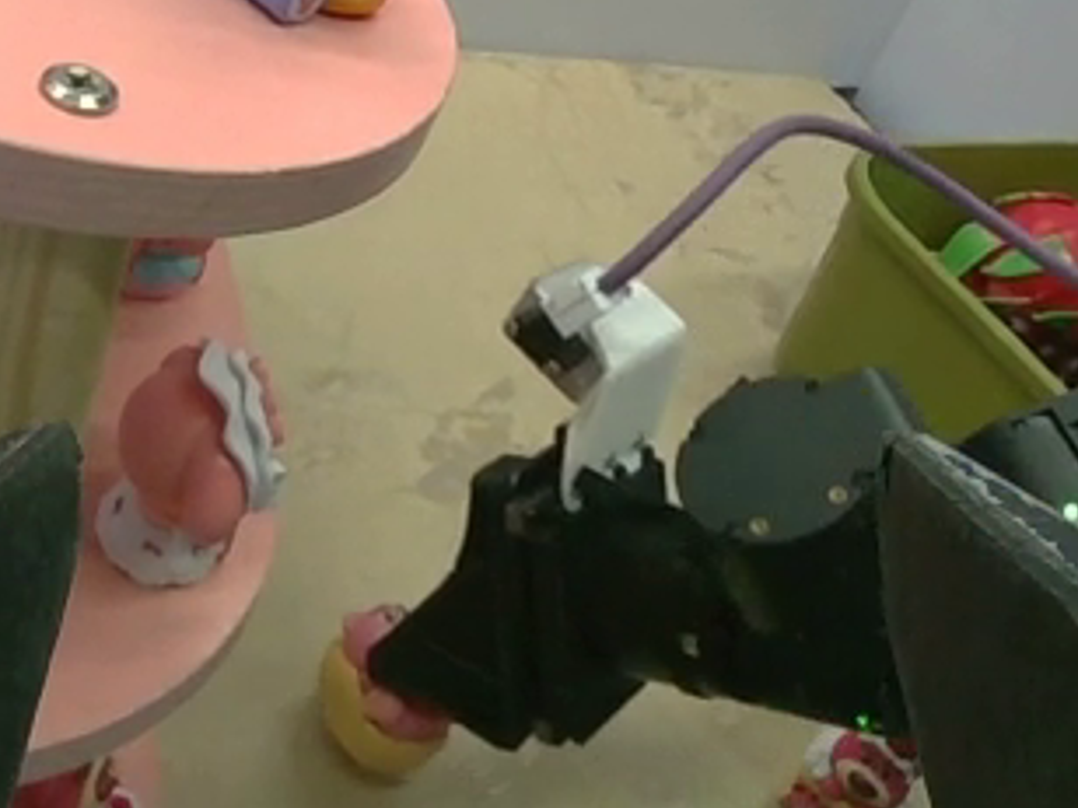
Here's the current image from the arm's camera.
**If the photo were mistakenly rotated 180 degrees and then flipped top-to-bottom, which side of centre would the pink toy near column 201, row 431 be on, left or right?**
right

**For the pink toy to come early in a sideways sweep across the picture, which side should the sweep start on, right or left?**
left

